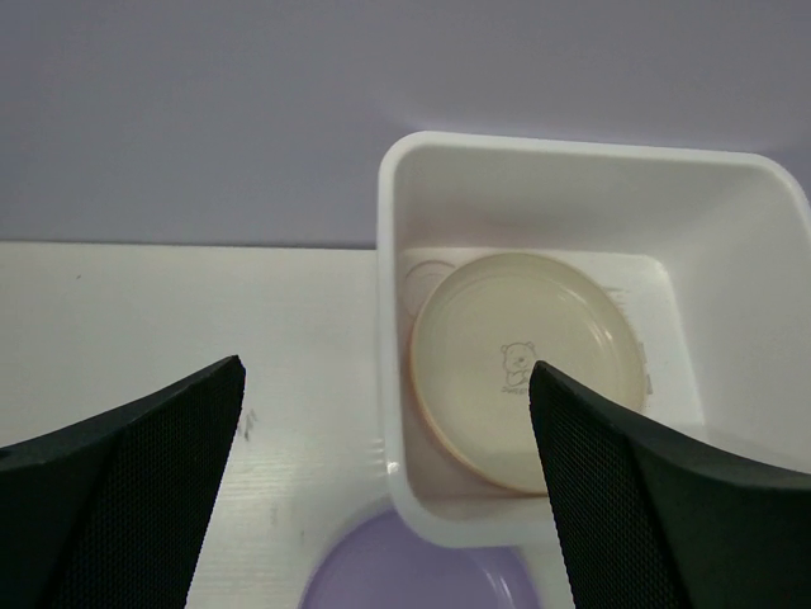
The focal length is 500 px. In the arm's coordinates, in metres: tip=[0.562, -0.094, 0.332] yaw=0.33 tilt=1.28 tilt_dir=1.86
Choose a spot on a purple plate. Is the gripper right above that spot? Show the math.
Purple plate: at (382, 565)
Spot straight below the gripper: (348, 464)
Error right in the image ≈ 0.032 m
Error up in the image ≈ -0.080 m
Image right, in the arm's axes = (cos(yaw), sin(yaw)) = (cos(0.33), sin(0.33)) = (0.946, 0.324)
Image up, in the arm's axes = (-sin(yaw), cos(yaw)) = (-0.324, 0.946)
Move = error right × image right + error up × image up = 0.032 × (0.946, 0.324) + (-0.080) × (-0.324, 0.946) = (0.056, -0.065) m
Goal = tip + move = (0.562, -0.094) + (0.056, -0.065) = (0.618, -0.159) m
Distance to move = √(0.056² + (-0.065)²) = 0.086 m
Lined up (within 0.02 m)? 0.086 ≥ 0.02, so no
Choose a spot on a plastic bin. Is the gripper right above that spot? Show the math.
Plastic bin: at (691, 235)
Spot straight below the gripper: (348, 464)
Error right in the image ≈ 0.319 m
Error up in the image ≈ 0.215 m
Image right, in the arm's axes = (cos(yaw), sin(yaw)) = (cos(0.33), sin(0.33)) = (0.946, 0.324)
Image up, in the arm's axes = (-sin(yaw), cos(yaw)) = (-0.324, 0.946)
Move = error right × image right + error up × image up = 0.319 × (0.946, 0.324) + 0.215 × (-0.324, 0.946) = (0.232, 0.307) m
Goal = tip + move = (0.562, -0.094) + (0.232, 0.307) = (0.794, 0.213) m
Distance to move = √(0.232² + 0.307²) = 0.385 m
Lined up (within 0.02 m)? 0.385 ≥ 0.02, so no
